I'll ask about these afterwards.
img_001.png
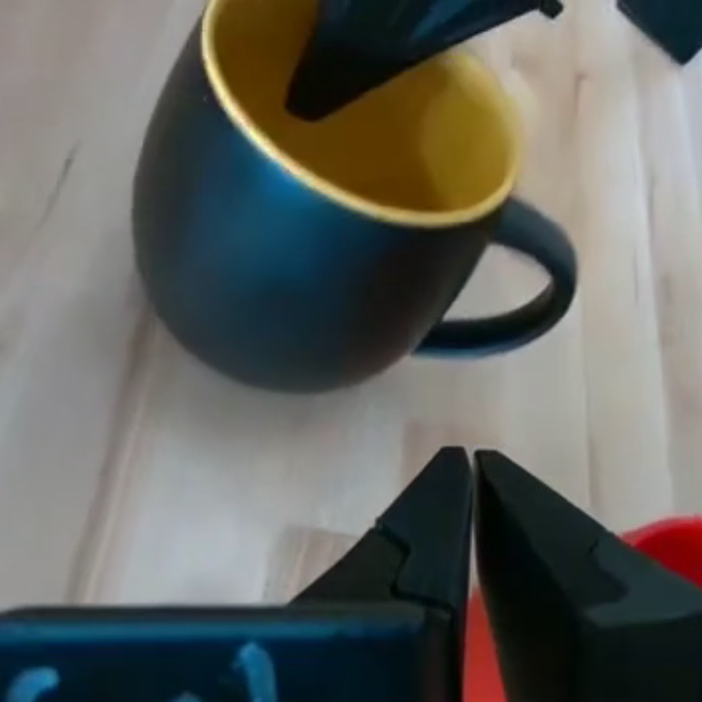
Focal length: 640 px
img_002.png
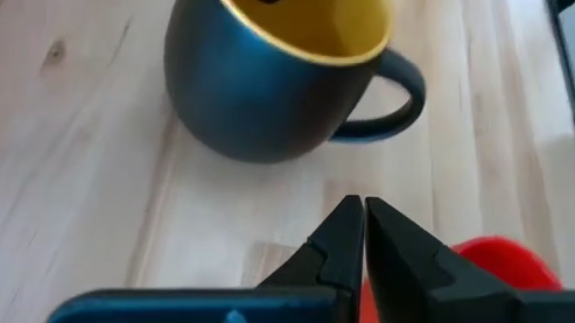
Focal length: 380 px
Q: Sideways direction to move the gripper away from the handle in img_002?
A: left
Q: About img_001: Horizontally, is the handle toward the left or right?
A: right
